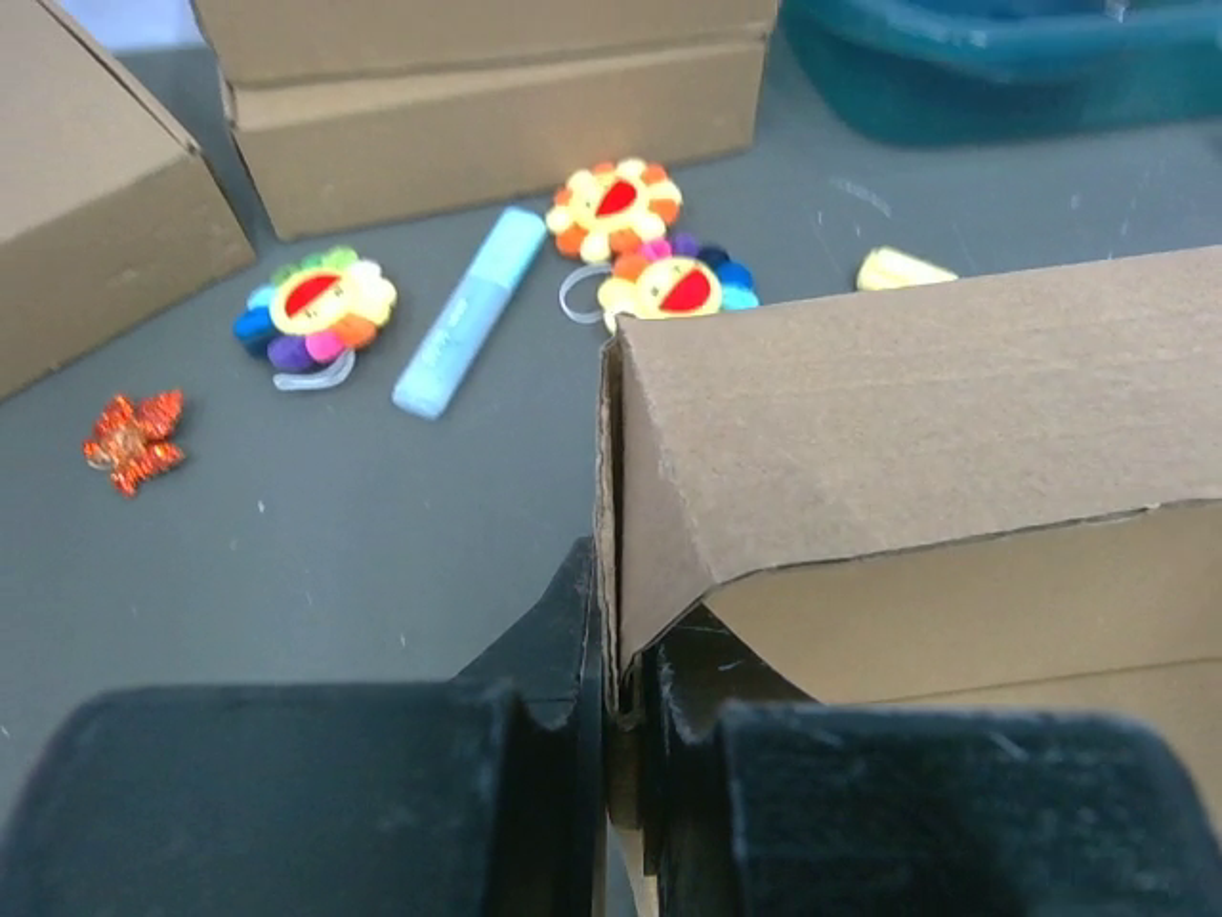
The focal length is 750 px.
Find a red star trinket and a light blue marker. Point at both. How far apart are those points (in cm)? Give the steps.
Red star trinket: pixel (134, 436), depth: about 30.9 cm
Light blue marker: pixel (468, 318), depth: about 33.8 cm
Difference in the image plane: about 14.5 cm
Depth difference = 33.8 - 30.9 = 2.9 cm
Distance = sqrt(difference in the image plane^2 + depth difference^2) = sqrt(14.5^2 + 2.9^2) = 14.8 cm
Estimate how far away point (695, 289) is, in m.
0.341
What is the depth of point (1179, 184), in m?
0.422
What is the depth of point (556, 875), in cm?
6.1
